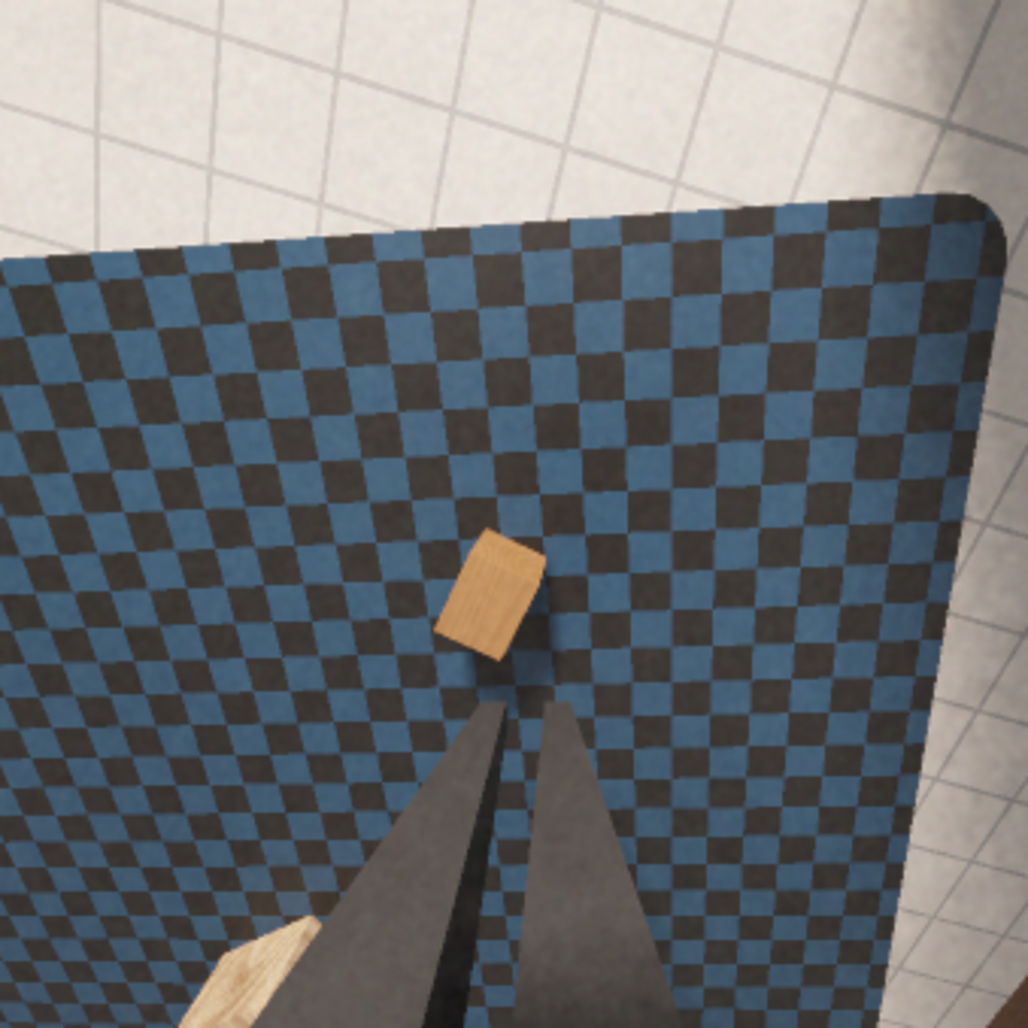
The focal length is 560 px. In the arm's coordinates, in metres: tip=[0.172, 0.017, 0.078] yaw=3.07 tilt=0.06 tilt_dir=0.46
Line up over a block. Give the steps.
Block: pixel (492, 595)
Where the gripper would land: (540, 645)
Gap right in the image ≈ -0.009 m
Gap up in the image ≈ 0.024 m
Image right, in the arm's axes = (cos(yaw), sin(yaw)) = (cos(3.07), sin(3.07)) = (-0.997, 0.072)
Image up, in the arm's axes = (-sin(yaw), cos(yaw)) = (-0.072, -0.997)
Move = gap right × image right + gap up × image up = -0.009 × (-0.997, 0.072) + 0.024 × (-0.072, -0.997) = (0.007, -0.025) m
Goal = tip + move = (0.172, 0.017) + (0.007, -0.025) = (0.179, -0.008) m
Distance to move = √(0.007² + (-0.025)²) = 0.026 m
Lined up before the move (within 0.02 m)? 0.026 ≥ 0.02, so no
